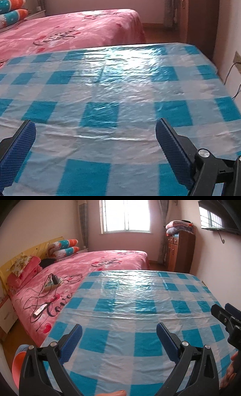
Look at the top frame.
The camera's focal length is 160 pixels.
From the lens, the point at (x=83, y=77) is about 0.34 m away.
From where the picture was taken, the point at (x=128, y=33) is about 1.13 m away.
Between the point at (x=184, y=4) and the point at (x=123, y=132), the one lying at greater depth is the point at (x=184, y=4).
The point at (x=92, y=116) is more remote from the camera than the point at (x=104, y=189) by 0.09 m.
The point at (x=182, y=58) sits 0.37 m from the camera.
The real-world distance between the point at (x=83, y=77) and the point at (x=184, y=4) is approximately 1.49 m.
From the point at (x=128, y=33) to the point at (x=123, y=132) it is 1.04 m.
